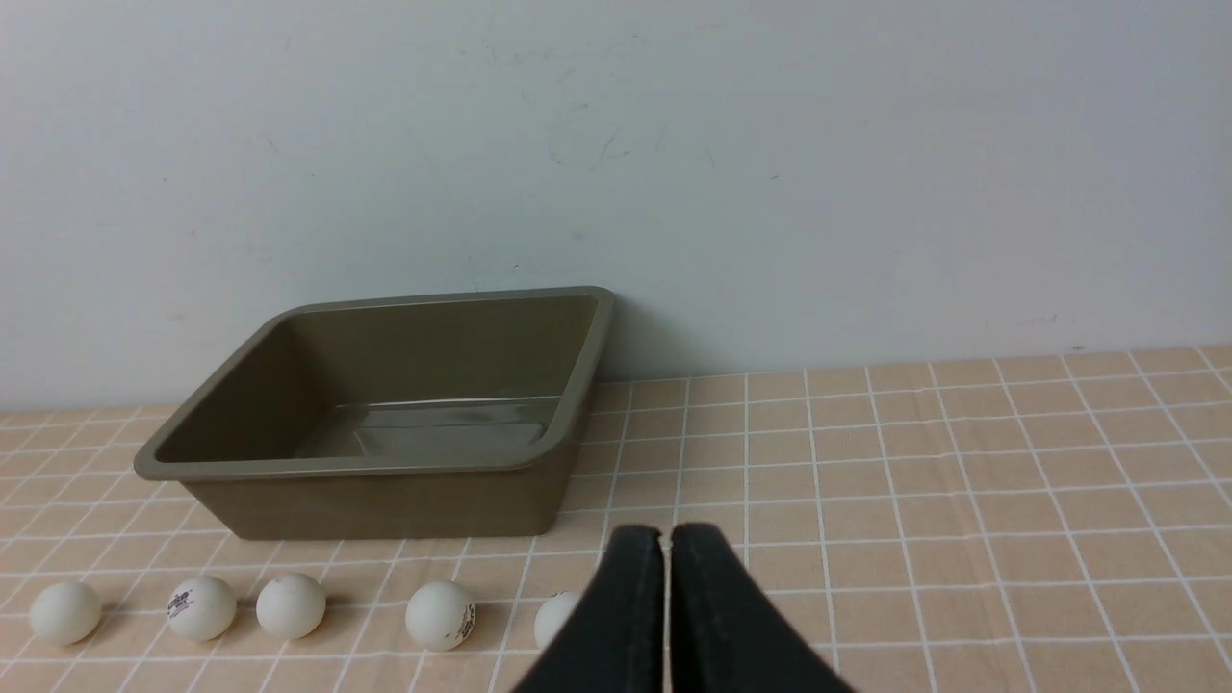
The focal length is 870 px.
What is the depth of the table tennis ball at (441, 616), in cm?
50.6
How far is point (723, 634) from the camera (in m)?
0.09
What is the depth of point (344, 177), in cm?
68.7
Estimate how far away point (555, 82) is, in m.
0.62
